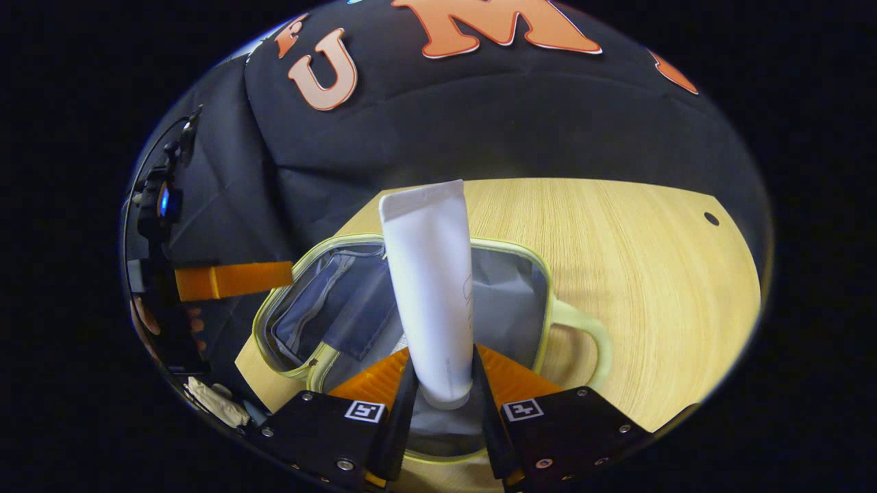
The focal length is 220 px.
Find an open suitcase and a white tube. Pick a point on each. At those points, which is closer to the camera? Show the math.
Open suitcase: pixel (545, 274), depth ≈ 21.1 cm
White tube: pixel (430, 281), depth ≈ 8.7 cm
Depths: 8.7 < 21.1
Answer: white tube
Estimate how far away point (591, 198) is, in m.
0.377
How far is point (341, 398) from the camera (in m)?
0.066
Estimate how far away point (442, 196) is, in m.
0.083
